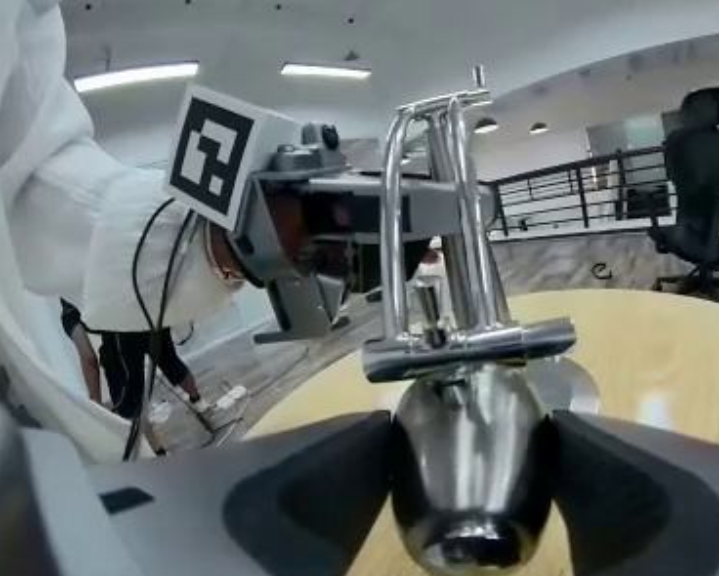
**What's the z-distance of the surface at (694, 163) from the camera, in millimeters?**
632 mm

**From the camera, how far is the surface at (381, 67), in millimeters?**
4516 mm

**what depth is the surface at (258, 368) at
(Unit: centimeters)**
269.5 cm

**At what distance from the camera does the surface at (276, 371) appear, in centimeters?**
248.9 cm

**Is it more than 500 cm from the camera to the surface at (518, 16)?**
no

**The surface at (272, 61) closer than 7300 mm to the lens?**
yes

